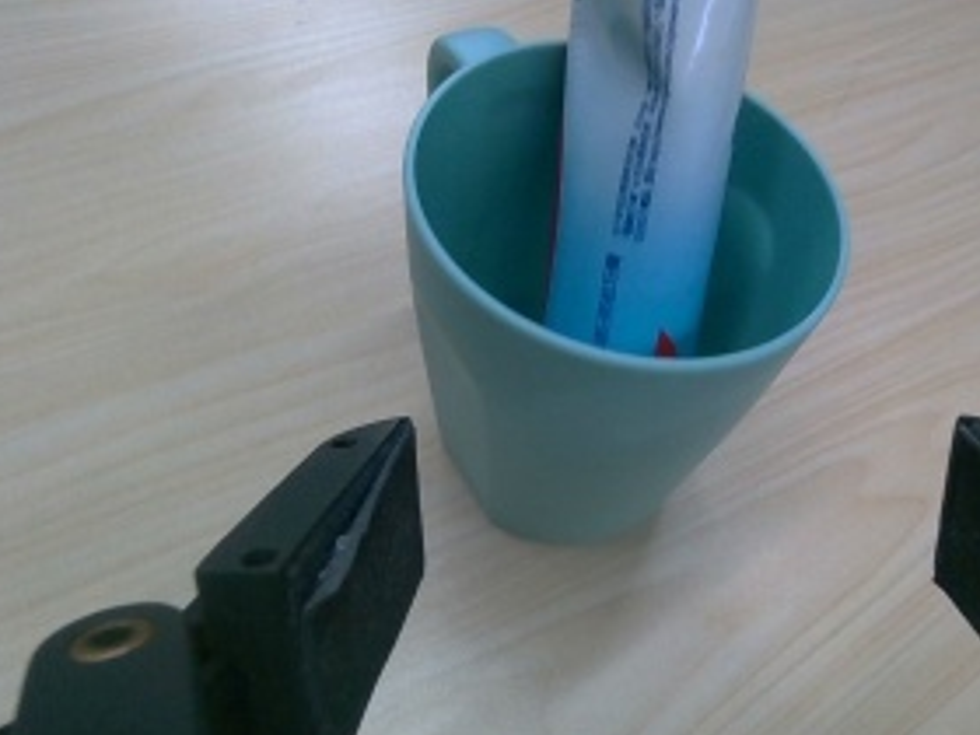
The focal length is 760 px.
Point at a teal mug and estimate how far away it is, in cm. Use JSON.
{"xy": [617, 397], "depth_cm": 13.1}
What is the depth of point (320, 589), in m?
0.069
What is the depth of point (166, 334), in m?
0.222
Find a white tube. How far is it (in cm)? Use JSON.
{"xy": [645, 162], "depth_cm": 14.2}
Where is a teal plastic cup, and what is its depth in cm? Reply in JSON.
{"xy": [589, 439], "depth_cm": 14.8}
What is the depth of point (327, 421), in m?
0.218
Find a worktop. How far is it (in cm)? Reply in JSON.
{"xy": [127, 260], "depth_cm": 23.2}
